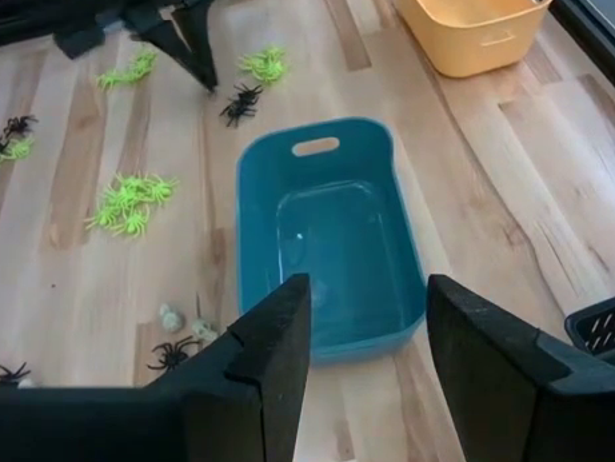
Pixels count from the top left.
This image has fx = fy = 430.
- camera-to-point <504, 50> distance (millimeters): 350
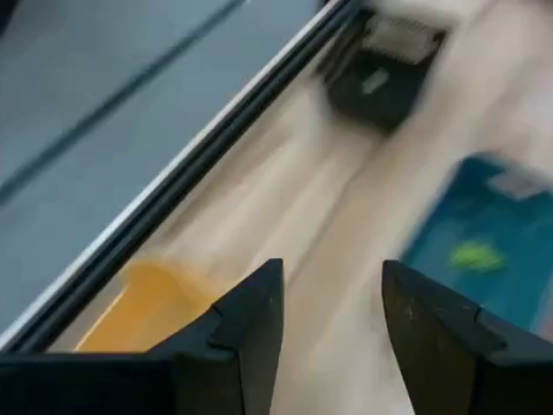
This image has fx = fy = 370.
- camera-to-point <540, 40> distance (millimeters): 455
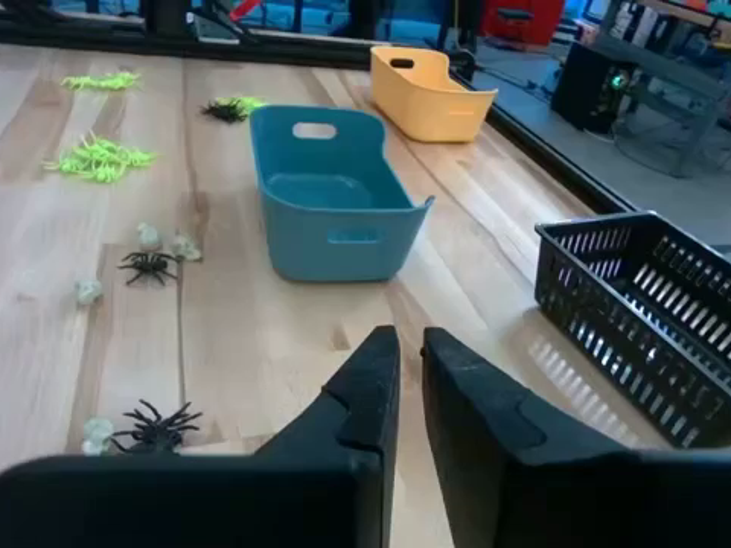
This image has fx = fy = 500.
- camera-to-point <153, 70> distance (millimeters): 616
